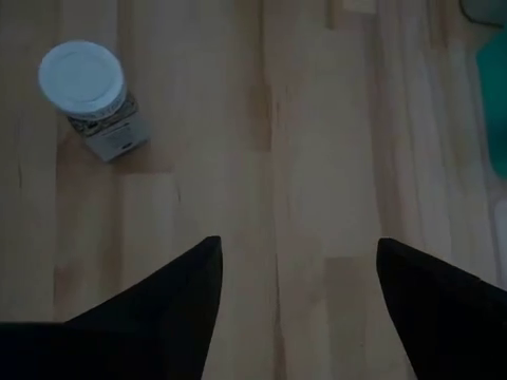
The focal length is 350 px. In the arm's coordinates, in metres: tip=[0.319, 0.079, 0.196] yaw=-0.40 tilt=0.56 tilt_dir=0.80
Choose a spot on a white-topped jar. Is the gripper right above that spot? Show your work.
White-topped jar: pixel (91, 95)
Going straight down, the gripper lands at: (234, 247)
Offset right in the image ≈ -0.095 m
Offset up in the image ≈ 0.086 m
Image right, in the arm's axes = (cos(yaw), sin(yaw)) = (cos(-0.40), sin(-0.40)) = (0.921, -0.389)
Image up, in the arm's axes = (-sin(yaw), cos(yaw)) = (0.389, 0.921)
Move = offset right × image right + offset up × image up = -0.095 × (0.921, -0.389) + 0.086 × (0.389, 0.921) = (-0.054, 0.116) m
New position = tip + move = (0.319, 0.079) + (-0.054, 0.116) = (0.265, 0.195) m
Length of the move = √((-0.054)² + 0.116²) = 0.128 m
Lined up (within 0.02 m)? 0.128 ≥ 0.02, so no
